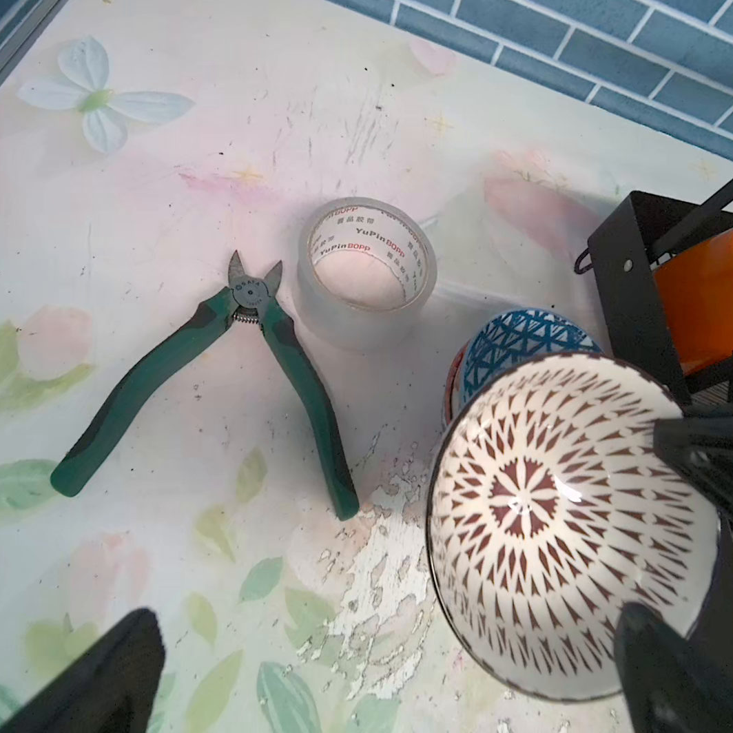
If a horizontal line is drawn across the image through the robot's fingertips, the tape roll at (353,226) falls above it.
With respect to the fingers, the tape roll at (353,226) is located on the left.
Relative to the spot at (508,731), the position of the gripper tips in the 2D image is higher.
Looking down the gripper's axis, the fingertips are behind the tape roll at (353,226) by 0.28 m.
